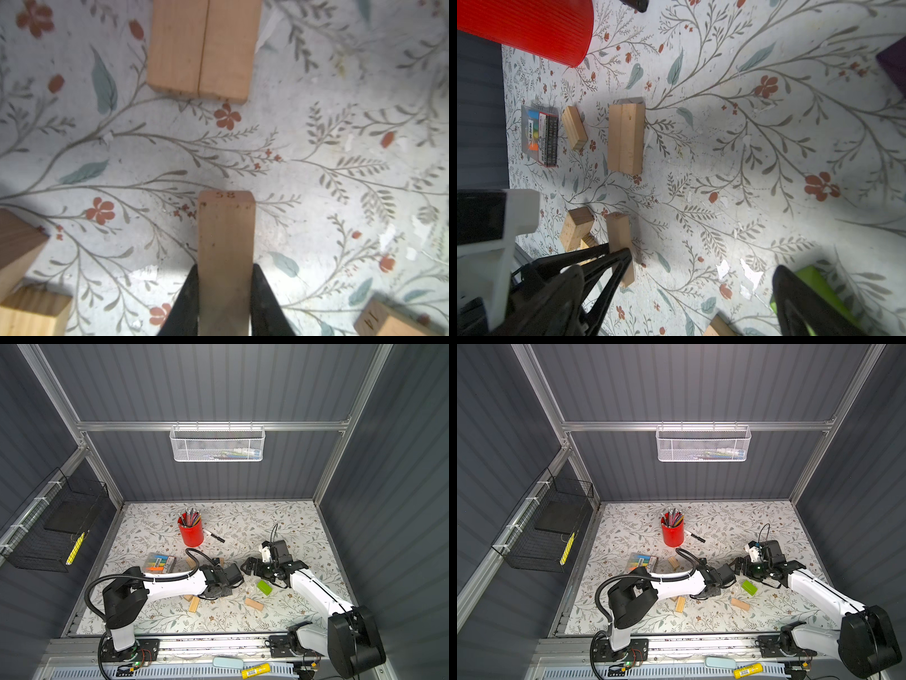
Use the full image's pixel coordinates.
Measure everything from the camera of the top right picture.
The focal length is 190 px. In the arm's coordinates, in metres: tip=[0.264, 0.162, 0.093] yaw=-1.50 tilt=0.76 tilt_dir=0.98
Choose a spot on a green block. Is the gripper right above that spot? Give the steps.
Green block: pixel (820, 283)
Going straight down, the gripper lands at: (736, 226)
Error right in the image ≈ 0.058 m
Error up in the image ≈ -0.022 m
Image right, in the arm's axes = (cos(yaw), sin(yaw)) = (cos(-1.50), sin(-1.50)) = (0.071, -0.997)
Image up, in the arm's axes = (-sin(yaw), cos(yaw)) = (0.997, 0.071)
Move = error right · image right + error up · image up = 0.058 · (0.071, -0.997) + (-0.022) · (0.997, 0.071) = (-0.018, -0.059) m
Target = tip + move = (0.264, 0.162) + (-0.018, -0.059) = (0.246, 0.103) m
Length of the move = √((-0.018)² + (-0.059)²) = 0.062 m
Lined up (within 0.02 m)? 0.062 ≥ 0.02, so no
